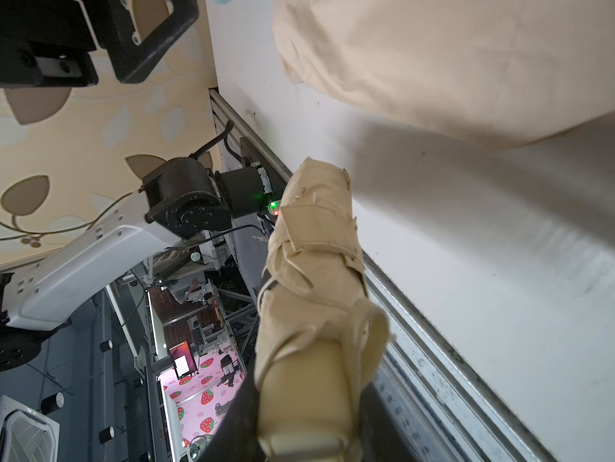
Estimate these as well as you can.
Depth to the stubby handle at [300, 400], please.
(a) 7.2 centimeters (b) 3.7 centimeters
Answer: a
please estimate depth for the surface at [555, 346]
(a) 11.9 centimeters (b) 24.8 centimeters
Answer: a
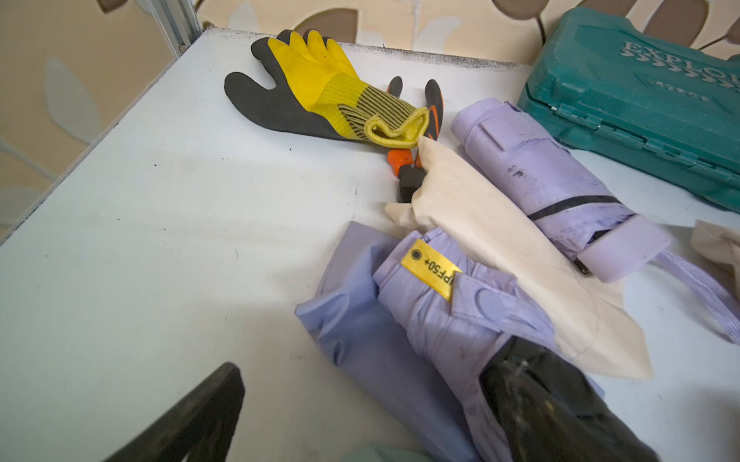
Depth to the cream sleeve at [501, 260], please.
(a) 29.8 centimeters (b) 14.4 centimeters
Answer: b
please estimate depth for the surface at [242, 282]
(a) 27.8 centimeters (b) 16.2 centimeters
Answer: b
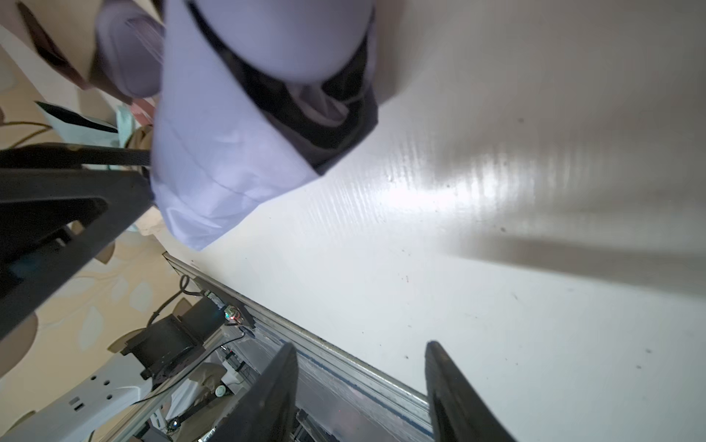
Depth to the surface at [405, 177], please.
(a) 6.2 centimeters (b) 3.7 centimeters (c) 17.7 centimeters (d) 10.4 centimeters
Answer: d
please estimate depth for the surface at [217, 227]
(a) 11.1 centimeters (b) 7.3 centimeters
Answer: a
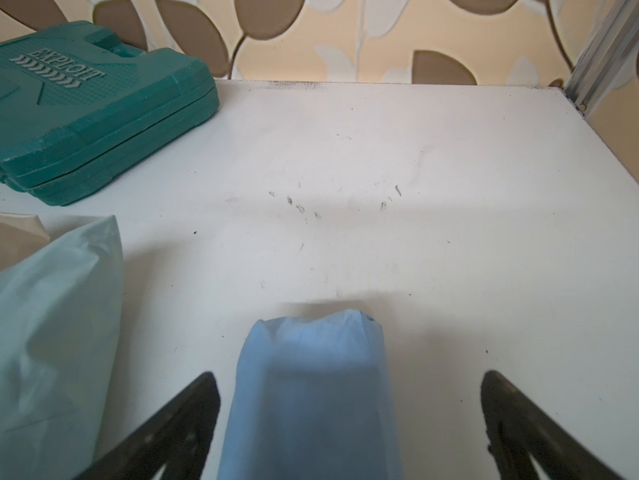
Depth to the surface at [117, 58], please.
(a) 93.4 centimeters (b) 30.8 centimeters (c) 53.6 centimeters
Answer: b
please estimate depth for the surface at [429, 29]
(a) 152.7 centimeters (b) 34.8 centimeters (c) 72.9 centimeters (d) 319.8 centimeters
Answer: b
